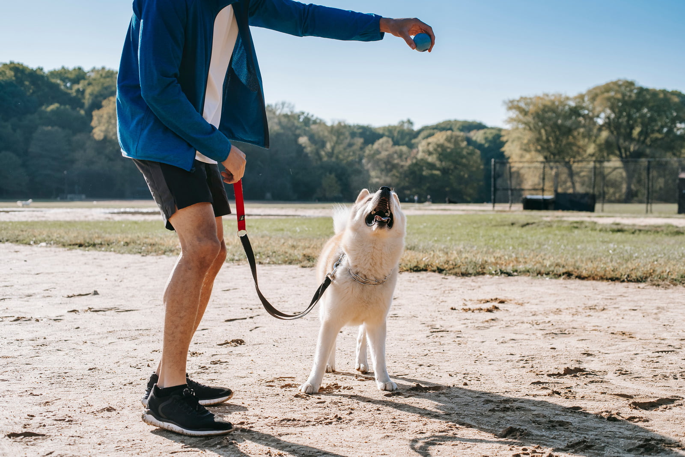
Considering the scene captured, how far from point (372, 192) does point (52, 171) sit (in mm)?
67099

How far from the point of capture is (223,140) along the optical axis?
2438mm

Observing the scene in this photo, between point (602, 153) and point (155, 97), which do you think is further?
point (602, 153)

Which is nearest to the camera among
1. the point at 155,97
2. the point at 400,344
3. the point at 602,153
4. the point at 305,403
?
the point at 155,97

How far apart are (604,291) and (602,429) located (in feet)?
14.6

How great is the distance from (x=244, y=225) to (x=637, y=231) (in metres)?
15.2

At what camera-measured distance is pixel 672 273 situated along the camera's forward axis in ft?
23.6

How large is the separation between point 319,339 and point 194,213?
118 centimetres

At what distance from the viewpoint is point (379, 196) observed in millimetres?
3311

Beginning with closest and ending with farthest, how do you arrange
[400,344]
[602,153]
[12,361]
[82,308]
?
1. [12,361]
2. [400,344]
3. [82,308]
4. [602,153]

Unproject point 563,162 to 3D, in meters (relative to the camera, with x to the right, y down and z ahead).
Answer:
(13.84, -4.10, 32.62)

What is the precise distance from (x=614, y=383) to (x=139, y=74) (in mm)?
3191

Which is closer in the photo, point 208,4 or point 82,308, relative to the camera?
point 208,4

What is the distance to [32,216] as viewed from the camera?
21453mm

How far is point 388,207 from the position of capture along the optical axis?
3350 millimetres

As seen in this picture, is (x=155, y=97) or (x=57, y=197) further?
(x=57, y=197)

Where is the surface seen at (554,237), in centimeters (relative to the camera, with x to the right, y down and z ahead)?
(528, 23, 1298)

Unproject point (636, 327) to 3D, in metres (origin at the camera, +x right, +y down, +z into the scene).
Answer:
(2.62, 0.88, 4.65)

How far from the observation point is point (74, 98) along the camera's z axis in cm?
7625

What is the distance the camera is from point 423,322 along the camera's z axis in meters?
4.92

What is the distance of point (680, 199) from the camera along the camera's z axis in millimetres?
25672

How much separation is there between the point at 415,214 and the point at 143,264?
64.9 feet

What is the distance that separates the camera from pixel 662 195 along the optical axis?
39938 millimetres
